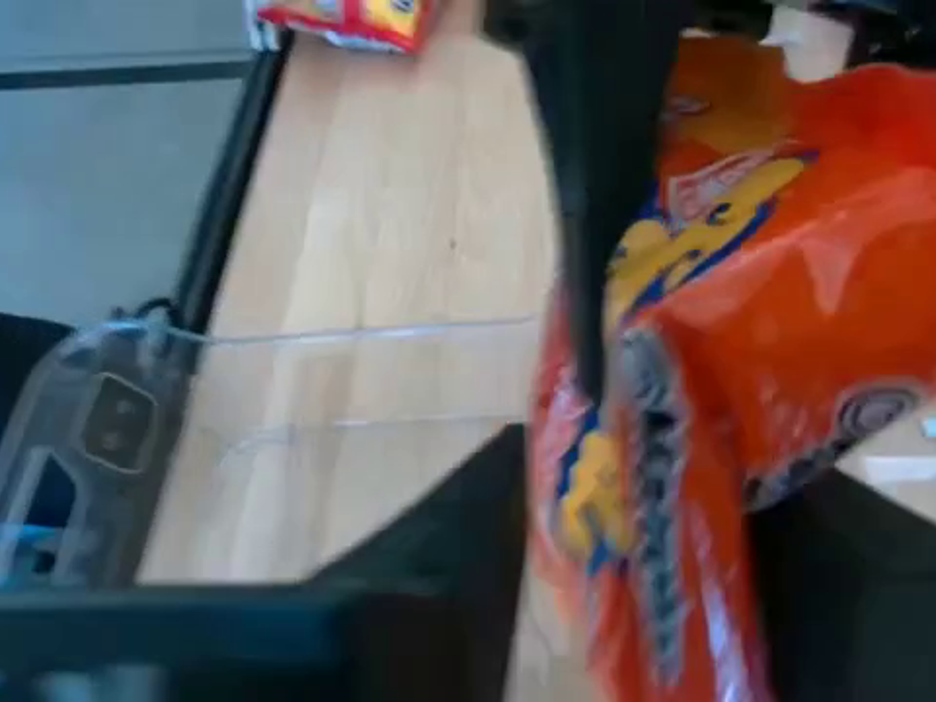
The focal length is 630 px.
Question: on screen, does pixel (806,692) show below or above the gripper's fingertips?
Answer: Below.

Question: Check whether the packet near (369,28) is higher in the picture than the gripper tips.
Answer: Yes.

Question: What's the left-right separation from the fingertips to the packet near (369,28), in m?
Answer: Left by 0.145m.

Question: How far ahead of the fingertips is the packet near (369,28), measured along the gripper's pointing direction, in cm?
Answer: 40.2cm.

